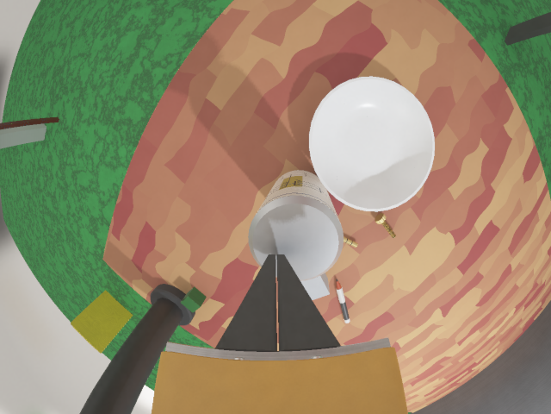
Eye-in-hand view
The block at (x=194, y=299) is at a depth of 304 mm.
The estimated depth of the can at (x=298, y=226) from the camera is 138 mm.
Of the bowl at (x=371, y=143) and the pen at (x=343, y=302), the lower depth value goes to the bowl.
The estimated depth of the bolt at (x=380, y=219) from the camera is 238 mm.
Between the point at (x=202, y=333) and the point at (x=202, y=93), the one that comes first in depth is the point at (x=202, y=93).
